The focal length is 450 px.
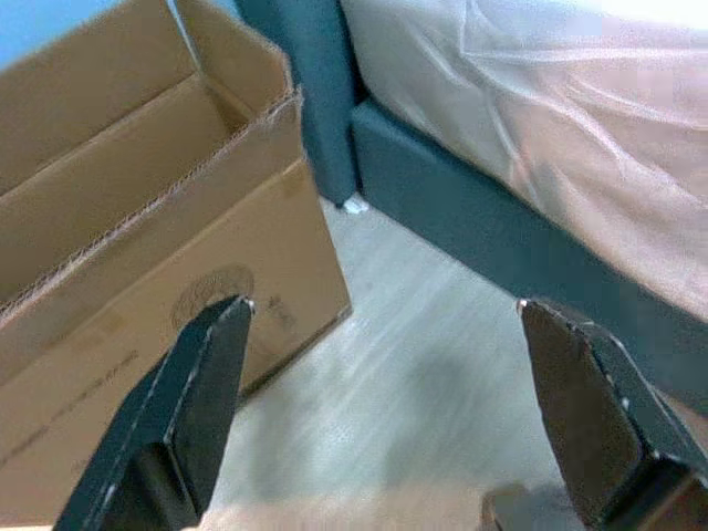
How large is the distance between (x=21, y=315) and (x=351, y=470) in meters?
0.46

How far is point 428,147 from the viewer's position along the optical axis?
0.56 meters

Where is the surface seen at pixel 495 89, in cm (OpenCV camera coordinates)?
(11.8, -15.2, 38.8)

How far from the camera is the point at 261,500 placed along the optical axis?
58.7cm

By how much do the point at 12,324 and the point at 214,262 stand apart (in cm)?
14.1

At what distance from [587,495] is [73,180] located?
0.57 meters

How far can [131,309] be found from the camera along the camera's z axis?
0.33 metres

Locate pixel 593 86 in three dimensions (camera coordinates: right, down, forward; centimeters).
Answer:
(16.7, -12.7, 31.9)

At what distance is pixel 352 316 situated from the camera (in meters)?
0.71

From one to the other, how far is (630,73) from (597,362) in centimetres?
29.6

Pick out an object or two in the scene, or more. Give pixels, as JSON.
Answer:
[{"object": "cardboard box", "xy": [145, 253]}]

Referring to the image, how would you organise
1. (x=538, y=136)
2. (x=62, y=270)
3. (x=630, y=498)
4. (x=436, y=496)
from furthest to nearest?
1. (x=436, y=496)
2. (x=538, y=136)
3. (x=62, y=270)
4. (x=630, y=498)

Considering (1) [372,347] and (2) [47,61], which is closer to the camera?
(2) [47,61]

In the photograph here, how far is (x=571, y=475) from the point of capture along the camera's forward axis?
8.3cm

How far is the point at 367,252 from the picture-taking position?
30.79 inches

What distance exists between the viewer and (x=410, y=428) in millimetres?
617

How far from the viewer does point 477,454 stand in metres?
0.59

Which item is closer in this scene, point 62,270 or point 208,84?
point 62,270
